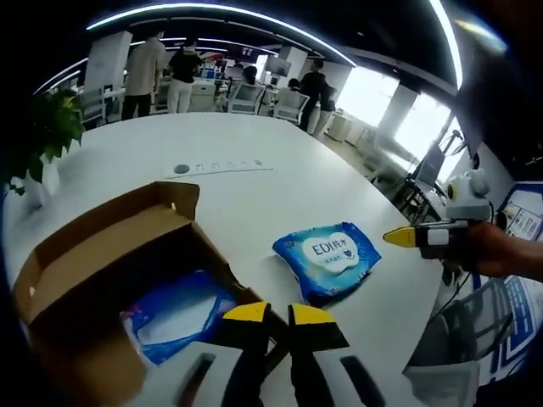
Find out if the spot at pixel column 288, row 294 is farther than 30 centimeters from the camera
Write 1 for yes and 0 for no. 0
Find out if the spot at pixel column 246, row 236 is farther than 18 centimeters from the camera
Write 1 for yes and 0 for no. 1
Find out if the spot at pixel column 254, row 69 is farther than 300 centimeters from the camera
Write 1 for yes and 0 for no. 0
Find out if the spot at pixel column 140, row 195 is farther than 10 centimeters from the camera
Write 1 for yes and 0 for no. 1
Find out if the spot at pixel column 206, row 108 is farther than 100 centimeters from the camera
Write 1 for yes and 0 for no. 1
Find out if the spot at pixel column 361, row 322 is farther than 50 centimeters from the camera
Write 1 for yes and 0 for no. 0
